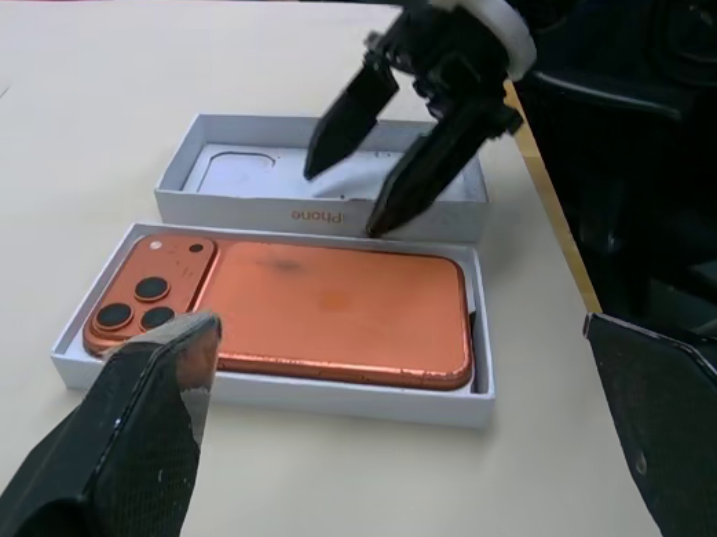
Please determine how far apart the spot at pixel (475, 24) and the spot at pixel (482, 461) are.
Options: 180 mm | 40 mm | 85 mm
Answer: 180 mm
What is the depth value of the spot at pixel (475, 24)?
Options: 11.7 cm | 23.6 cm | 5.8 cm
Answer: 23.6 cm
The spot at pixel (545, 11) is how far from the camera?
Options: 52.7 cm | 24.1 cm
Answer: 24.1 cm
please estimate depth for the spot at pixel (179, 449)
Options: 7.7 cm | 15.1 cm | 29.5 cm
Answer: 7.7 cm
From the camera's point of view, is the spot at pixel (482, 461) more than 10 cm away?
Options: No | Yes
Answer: Yes
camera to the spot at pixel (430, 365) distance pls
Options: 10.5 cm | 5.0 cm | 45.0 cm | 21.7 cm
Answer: 21.7 cm
